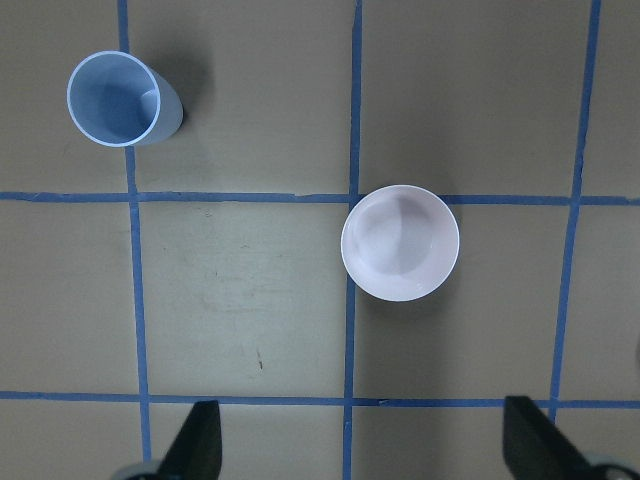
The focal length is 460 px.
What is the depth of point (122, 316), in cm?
52.4
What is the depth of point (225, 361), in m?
0.532
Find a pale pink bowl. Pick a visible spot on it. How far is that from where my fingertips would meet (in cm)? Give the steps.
Where the fingertips would meet: at (358, 408), depth: about 16.0 cm
Pale pink bowl: at (400, 243), depth: about 50.3 cm
Ahead = object depth - fingertip depth = 50.3 - 16.0 = 34.3 cm
Right of the fingertips: about 7.2 cm
Down from the fingertips: about -5.6 cm
Distance = sqrt(ahead^2 + right^2 + down^2) = sqrt(34.3^2 + 7.2^2 + (-5.6)^2) = 35.5 cm
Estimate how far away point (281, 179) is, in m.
0.497
